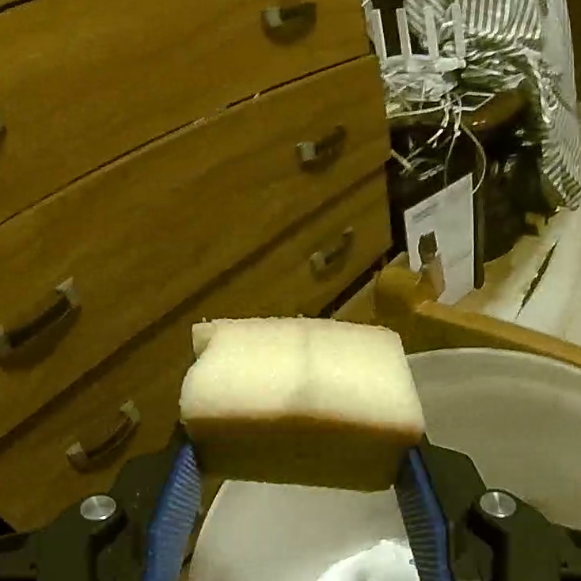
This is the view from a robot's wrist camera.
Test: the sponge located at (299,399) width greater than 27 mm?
Yes
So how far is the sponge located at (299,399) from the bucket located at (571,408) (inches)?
approx 8.2 in
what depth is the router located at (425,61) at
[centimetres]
105.4 cm or so.
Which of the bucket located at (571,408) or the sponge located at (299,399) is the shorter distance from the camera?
The sponge is closer to the camera.
